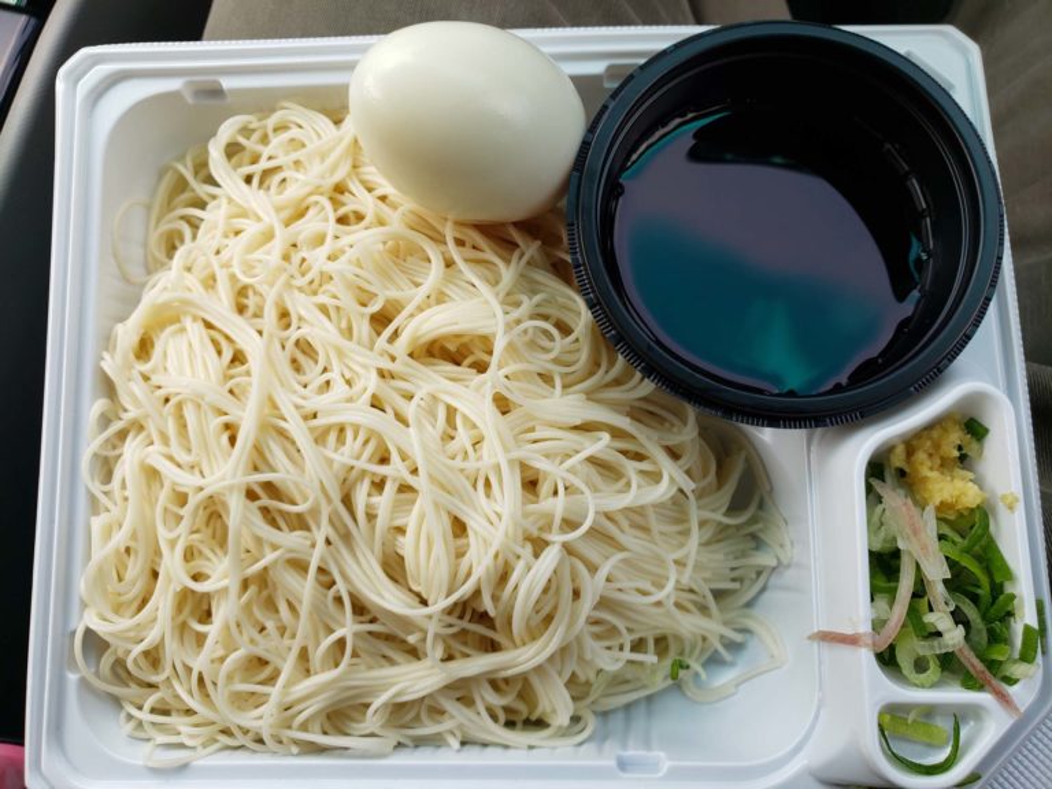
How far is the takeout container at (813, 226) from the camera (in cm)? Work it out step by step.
Edges: (567, 223), (1004, 223)
True size ≈ 11.6 cm
Apparent size = 1004 − 567 = 437 px
Focal length ≈ 790 px
Depth = focal length × true size / apparent size = 790 × 11.6 / 437 = 21.0 cm
